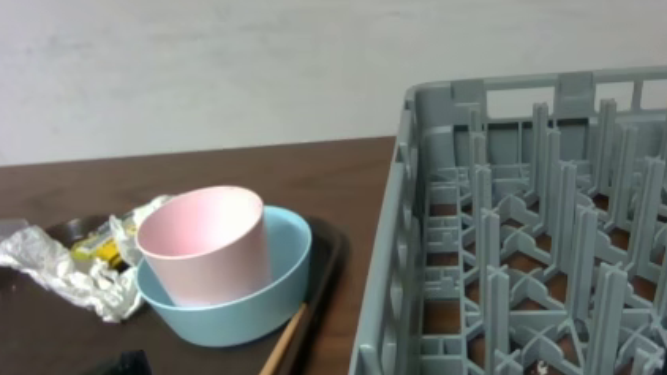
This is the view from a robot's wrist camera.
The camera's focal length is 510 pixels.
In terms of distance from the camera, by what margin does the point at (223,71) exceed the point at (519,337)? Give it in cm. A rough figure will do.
34 centimeters.
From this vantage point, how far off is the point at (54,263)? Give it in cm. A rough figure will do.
39 centimeters.
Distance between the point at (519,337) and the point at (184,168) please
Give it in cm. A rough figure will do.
46 centimeters.
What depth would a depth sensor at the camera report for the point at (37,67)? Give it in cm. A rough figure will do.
66 centimeters.
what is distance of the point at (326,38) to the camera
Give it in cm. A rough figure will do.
59 centimeters.
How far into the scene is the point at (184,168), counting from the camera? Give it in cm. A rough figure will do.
63 centimeters.
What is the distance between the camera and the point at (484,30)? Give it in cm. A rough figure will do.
55 centimeters.
